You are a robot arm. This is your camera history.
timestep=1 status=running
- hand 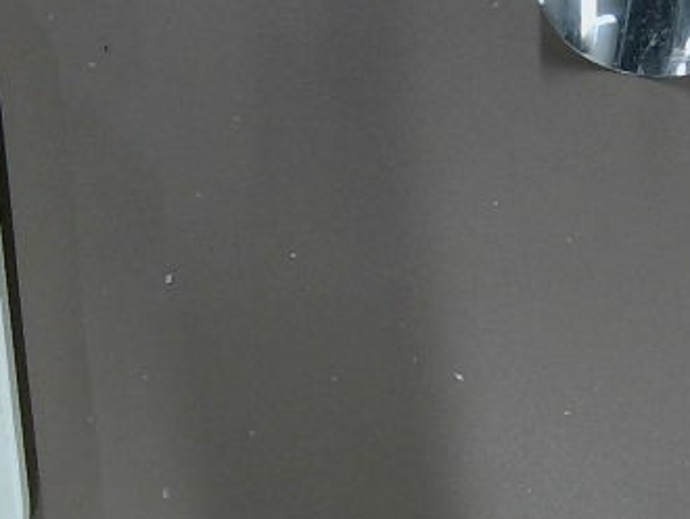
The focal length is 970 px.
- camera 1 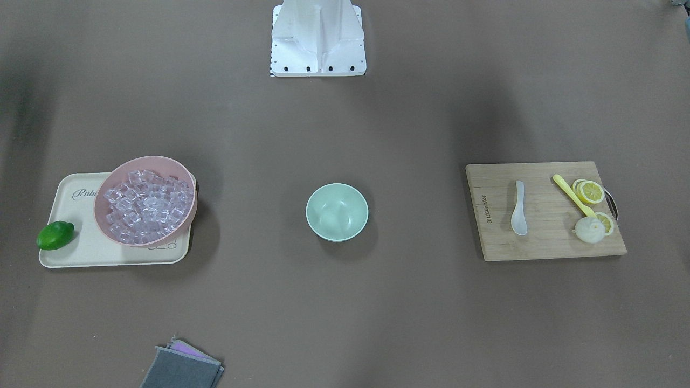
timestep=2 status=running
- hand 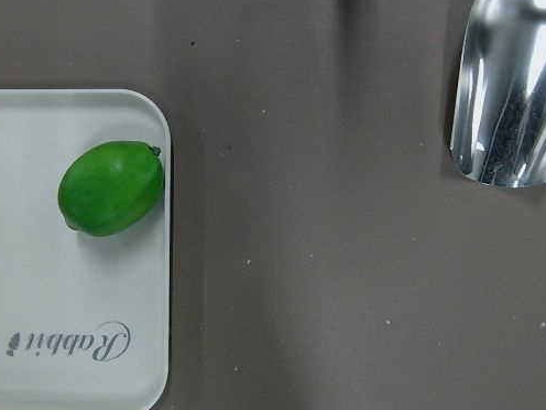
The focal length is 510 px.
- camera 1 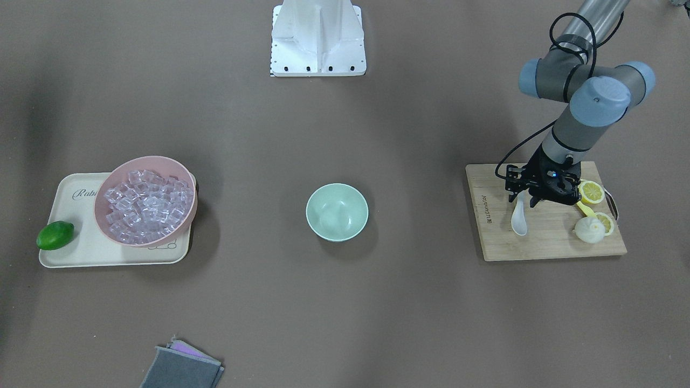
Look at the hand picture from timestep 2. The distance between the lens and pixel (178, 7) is 350 millimeters.
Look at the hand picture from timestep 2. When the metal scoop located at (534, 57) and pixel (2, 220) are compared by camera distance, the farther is pixel (2, 220).
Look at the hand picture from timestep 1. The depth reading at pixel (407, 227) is 322 millimeters.
